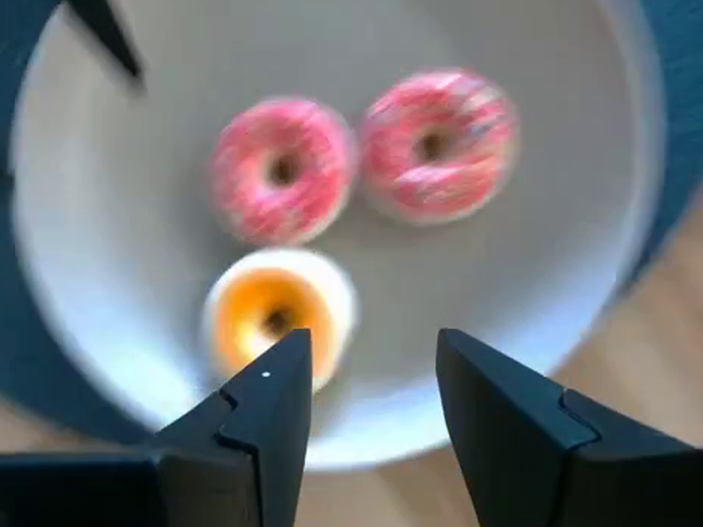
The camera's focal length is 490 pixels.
> Does the spot at (101, 197) lie beyond 11 centimetres of the camera? Reply YES or NO.
YES
> From the camera, how far is the spot at (147, 287)? A rough figure will do. Use a full sentence.
The spot at (147, 287) appears at a camera distance of 17 centimetres.
> Not the pixel distance, the real one: how far is the spot at (667, 332) from the spot at (227, 243)? A rough figure will do. Use a full sentence.
Taking depth into account, the spot at (667, 332) and the spot at (227, 243) are 16 centimetres apart.
> what depth is the spot at (48, 102) at
A rough figure will do. Use a full sentence.
The spot at (48, 102) has a depth from the camera of 17 centimetres.
> depth of the spot at (667, 332)
A rough figure will do. Use a full sentence.
Looking through the camera, the spot at (667, 332) is about 17 centimetres away.
> Guess how far the spot at (227, 243) is from the lens. A rough figure will do. Use a full sentence.
In this image, the depth of the spot at (227, 243) is roughly 18 centimetres.
> How far from the camera would you say the spot at (50, 141) is? A rough figure will do. Use a full sentence.
Measured from the camera, the spot at (50, 141) is 17 centimetres away.
